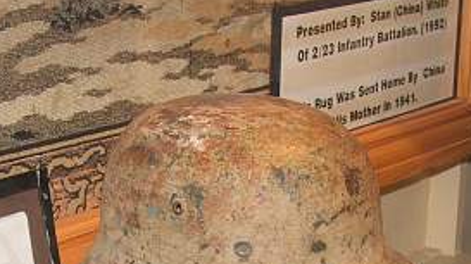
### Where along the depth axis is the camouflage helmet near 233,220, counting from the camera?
Looks like 1.36 metres.

